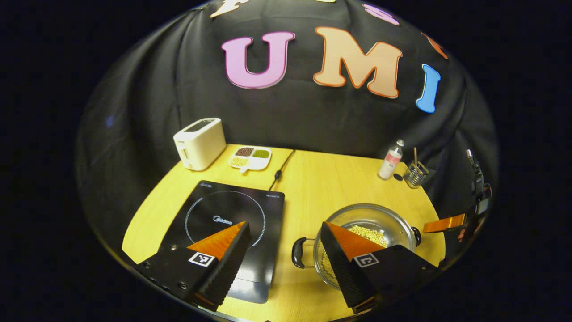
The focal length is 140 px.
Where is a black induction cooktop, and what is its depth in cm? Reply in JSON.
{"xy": [228, 223], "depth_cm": 27.1}
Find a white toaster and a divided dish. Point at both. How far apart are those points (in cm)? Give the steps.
White toaster: pixel (199, 143), depth ≈ 43.0 cm
Divided dish: pixel (250, 157), depth ≈ 54.0 cm
Offset across the image ≈ 17.2 cm
Depth offset = 54.0 − 43.0 = 11.0 cm
Total distance = √(offset across the image² + depth offset²) = √(17.2² + 11.0²) = 20.4 cm
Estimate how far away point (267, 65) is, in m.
0.405
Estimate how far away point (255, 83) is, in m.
0.461
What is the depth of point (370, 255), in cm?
6.4
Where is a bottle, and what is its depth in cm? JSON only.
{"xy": [390, 160], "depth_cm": 41.1}
